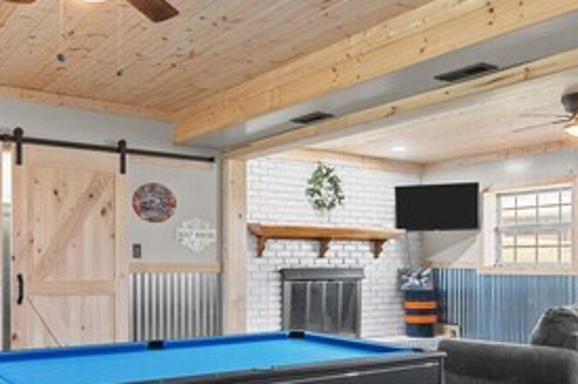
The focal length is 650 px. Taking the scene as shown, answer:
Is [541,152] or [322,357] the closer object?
[322,357]

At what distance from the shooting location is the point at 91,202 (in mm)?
5295

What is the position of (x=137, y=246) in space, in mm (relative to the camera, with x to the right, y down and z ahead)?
(-1323, 483, 5582)

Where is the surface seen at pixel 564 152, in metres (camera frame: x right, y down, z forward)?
(2.98, -0.40, 7.45)

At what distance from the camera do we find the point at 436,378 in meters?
3.25

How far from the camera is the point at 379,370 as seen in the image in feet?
9.84

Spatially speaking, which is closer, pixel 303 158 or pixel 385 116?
pixel 385 116

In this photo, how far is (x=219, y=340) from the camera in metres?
3.79

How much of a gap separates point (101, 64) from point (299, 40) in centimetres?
139

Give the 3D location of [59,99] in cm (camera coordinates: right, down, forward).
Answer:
(-185, -73, 525)

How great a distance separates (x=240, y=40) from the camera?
4.12 meters

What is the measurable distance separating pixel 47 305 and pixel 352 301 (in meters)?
3.90

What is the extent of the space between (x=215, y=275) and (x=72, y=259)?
4.58 ft

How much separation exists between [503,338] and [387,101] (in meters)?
4.31

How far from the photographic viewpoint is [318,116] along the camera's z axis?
196 inches

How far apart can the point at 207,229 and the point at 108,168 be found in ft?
3.61

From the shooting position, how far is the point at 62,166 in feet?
17.0

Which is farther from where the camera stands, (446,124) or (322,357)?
(446,124)

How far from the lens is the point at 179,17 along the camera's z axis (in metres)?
3.71

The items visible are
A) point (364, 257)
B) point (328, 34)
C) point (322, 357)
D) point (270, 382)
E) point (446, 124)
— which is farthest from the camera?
point (364, 257)

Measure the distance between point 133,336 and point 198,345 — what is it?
1.94 metres

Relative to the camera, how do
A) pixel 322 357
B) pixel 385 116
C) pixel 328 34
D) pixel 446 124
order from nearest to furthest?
pixel 322 357
pixel 328 34
pixel 385 116
pixel 446 124

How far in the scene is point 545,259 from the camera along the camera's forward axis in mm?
7665
